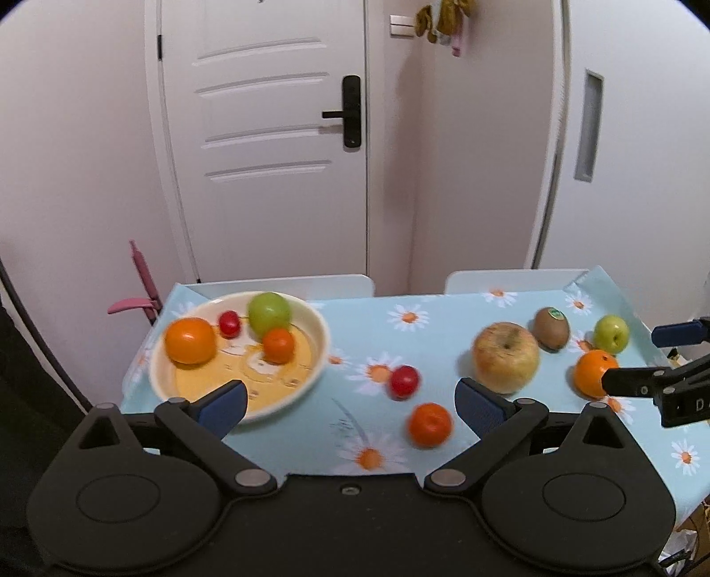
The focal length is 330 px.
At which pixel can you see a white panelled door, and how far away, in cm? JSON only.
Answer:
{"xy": [266, 133], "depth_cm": 106.0}

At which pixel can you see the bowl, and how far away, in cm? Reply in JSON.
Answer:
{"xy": [317, 364], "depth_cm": 31.1}

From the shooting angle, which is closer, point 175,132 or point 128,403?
point 128,403

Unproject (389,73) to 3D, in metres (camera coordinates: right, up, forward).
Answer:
(0.136, 0.825, 0.953)

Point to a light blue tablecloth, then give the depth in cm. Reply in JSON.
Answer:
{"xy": [444, 306], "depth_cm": 43.4}

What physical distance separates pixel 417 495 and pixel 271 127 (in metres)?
1.24

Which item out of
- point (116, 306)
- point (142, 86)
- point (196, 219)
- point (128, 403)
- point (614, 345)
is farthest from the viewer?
point (196, 219)

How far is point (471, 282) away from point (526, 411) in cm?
38.6

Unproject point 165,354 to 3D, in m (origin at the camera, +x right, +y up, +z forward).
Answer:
(-0.208, -0.053, 0.328)

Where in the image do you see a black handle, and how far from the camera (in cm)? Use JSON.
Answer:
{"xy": [349, 113], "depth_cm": 102.5}

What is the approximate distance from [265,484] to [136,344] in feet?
3.76

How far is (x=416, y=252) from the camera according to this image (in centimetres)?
131.3

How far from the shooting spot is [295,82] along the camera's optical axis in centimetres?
95.6

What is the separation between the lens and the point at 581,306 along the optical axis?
42.9 centimetres

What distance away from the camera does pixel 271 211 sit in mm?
1237

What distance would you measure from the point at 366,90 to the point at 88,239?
1020mm

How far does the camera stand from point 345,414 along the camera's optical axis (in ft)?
0.99

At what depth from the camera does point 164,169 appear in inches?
42.20

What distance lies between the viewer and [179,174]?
1.10 m

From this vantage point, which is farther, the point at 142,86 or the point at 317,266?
the point at 317,266

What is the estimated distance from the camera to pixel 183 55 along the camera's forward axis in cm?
82.9
